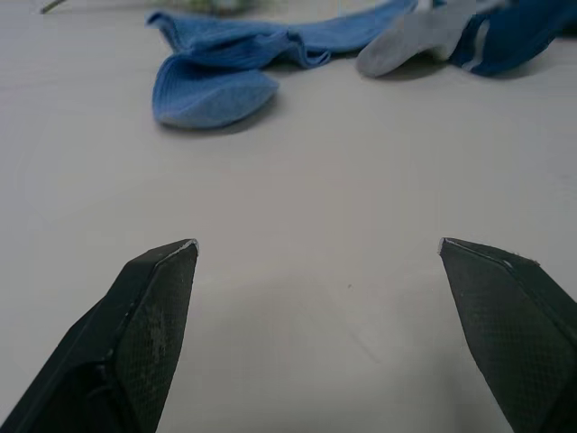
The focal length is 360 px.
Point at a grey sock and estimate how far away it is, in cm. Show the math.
Pixel: (434, 31)
Endpoints: (358, 56), (465, 25)
Span in pixels = √((465 - 358)² + (56 - 25)²) = 111 px
True span ≈ 7.6 cm
Distance from the camera = focal length × true span / span in pixels = 360 × 7.6 / 111 = 24.6 cm
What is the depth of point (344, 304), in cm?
12.2
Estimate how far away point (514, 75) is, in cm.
22.7
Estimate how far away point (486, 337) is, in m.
0.079
